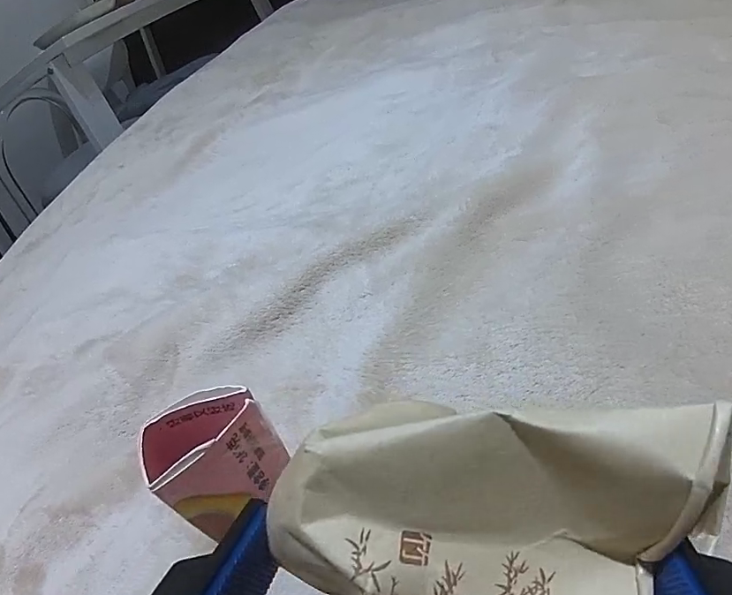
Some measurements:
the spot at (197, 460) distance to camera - 14.6 cm.
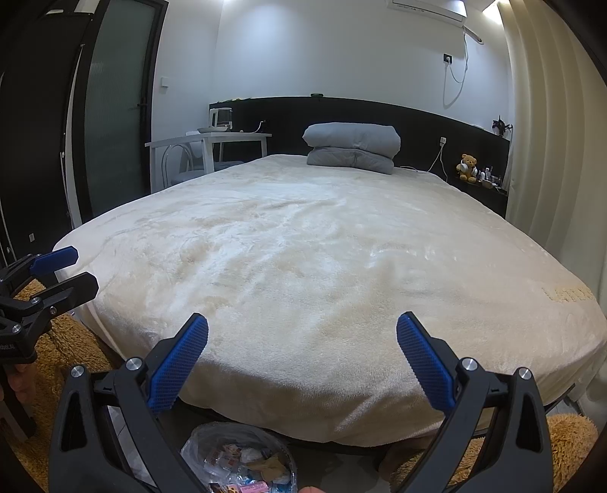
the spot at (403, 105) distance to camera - 162.3 cm.
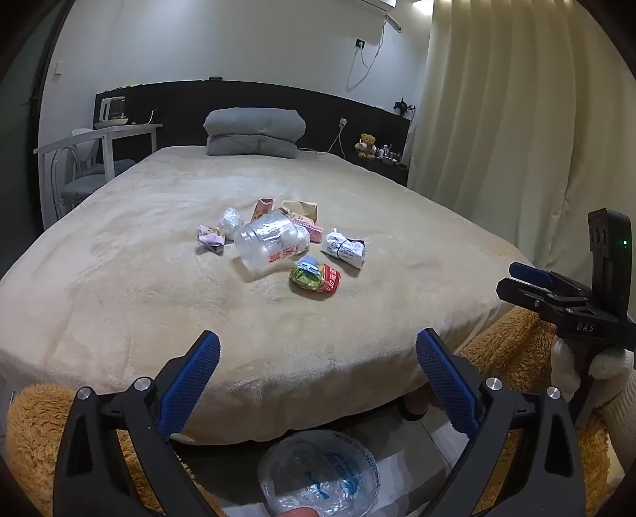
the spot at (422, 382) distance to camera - 39.1 cm.
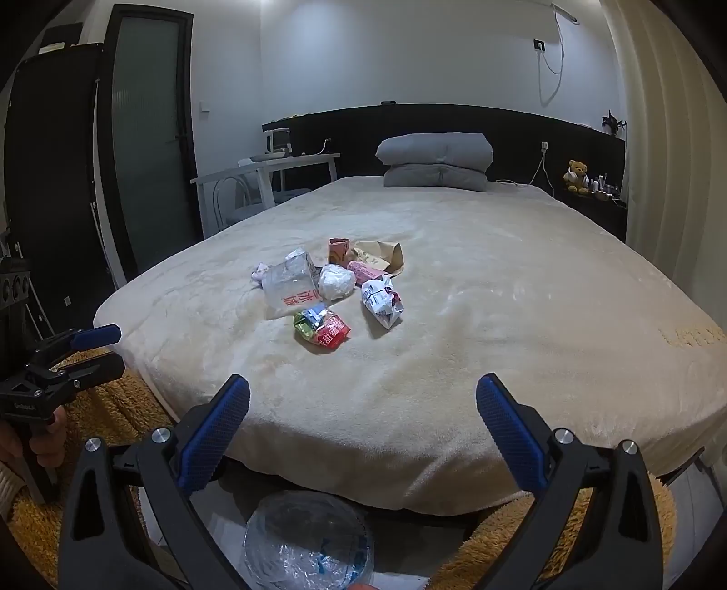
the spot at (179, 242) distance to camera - 144.8 cm.
